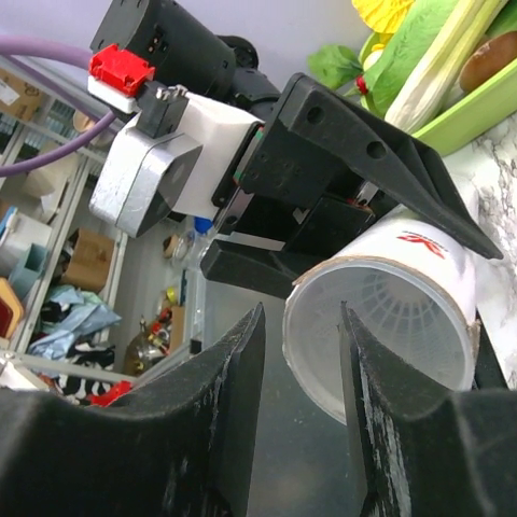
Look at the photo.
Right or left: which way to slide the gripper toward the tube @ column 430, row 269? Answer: Right.
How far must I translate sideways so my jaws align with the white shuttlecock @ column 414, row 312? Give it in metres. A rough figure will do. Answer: Right: 0.05 m.
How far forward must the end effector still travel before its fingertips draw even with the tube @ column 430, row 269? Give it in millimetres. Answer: 8 mm.
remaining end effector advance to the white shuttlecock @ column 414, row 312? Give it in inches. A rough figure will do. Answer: 1 in.
